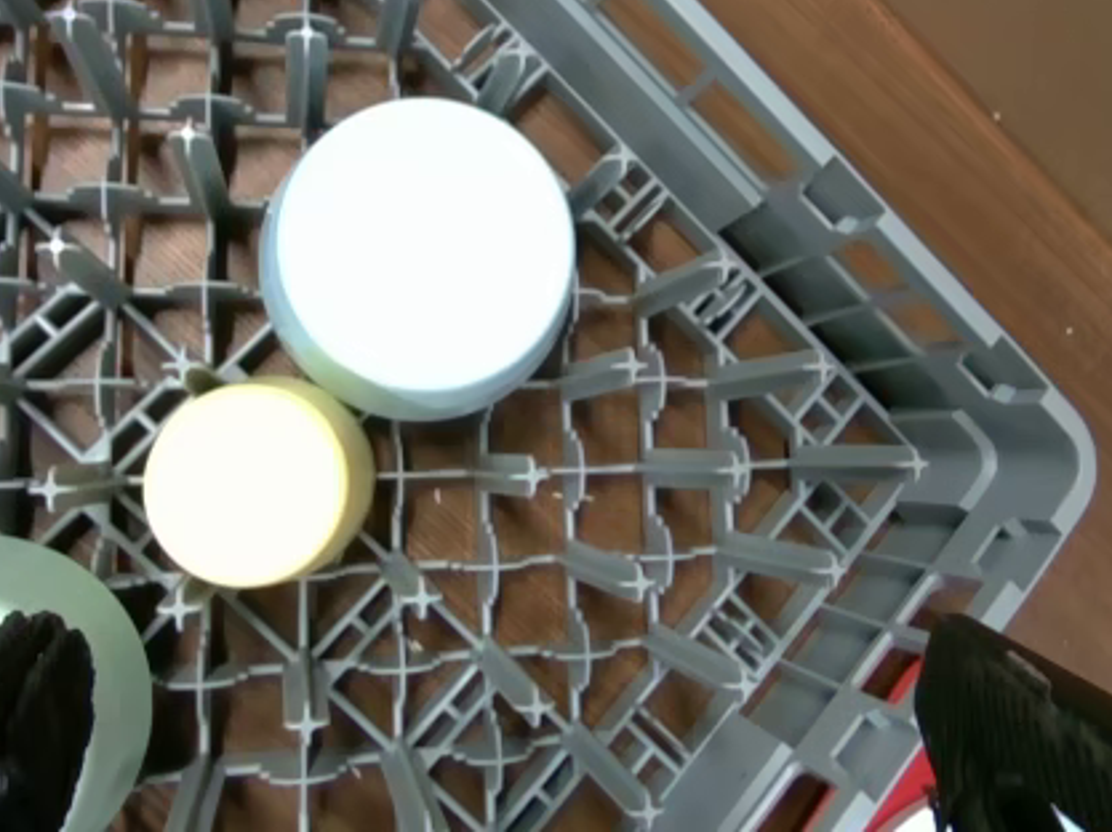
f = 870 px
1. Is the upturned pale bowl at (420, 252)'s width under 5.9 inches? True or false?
true
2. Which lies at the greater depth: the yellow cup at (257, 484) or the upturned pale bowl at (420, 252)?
the upturned pale bowl
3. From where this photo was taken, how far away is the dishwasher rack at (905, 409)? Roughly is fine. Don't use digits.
sixteen inches
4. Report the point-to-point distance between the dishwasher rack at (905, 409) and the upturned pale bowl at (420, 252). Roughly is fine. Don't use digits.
ten inches
